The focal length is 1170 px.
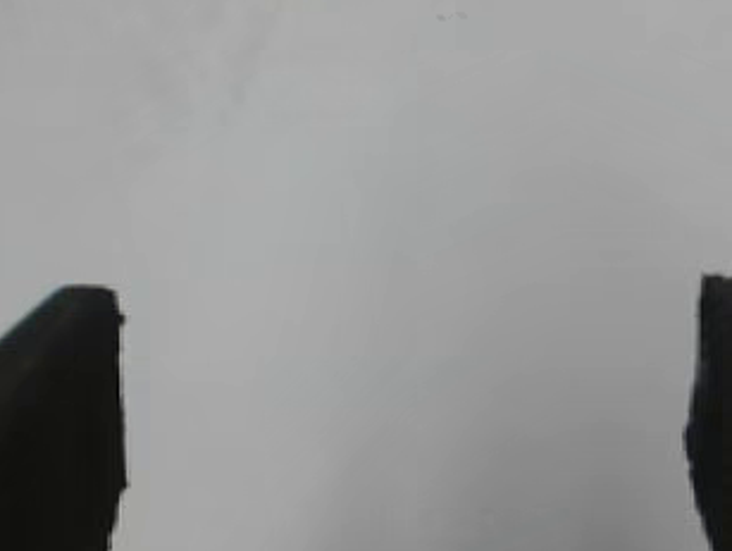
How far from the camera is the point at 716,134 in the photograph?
38.7 cm

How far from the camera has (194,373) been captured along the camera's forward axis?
0.349 m

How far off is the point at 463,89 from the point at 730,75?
94 mm

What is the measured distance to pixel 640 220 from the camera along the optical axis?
1.222ft

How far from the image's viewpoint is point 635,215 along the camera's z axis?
373mm

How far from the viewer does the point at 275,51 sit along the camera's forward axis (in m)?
0.401

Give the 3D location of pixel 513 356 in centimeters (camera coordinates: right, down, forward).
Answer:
(4.4, 2.4, 35.1)

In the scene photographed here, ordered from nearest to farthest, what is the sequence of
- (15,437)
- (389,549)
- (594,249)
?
1. (15,437)
2. (389,549)
3. (594,249)

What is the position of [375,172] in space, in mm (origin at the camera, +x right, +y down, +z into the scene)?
(3, -33, 380)

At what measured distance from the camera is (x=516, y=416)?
34.2 cm

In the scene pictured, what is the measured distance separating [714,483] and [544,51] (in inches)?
11.99

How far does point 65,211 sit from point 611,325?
0.173 metres

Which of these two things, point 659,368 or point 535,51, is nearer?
point 659,368

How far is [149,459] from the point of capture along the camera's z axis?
336 mm

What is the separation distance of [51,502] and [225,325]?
9.91 inches

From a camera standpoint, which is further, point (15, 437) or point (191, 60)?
point (191, 60)

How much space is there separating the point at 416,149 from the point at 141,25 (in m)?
0.108

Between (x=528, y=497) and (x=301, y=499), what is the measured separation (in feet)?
0.203

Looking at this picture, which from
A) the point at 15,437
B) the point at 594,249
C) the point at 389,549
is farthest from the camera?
the point at 594,249

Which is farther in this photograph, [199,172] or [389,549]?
[199,172]

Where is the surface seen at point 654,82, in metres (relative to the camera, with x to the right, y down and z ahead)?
(0.100, -0.067, 0.398)

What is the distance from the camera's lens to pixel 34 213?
373mm

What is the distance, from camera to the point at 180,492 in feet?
1.089
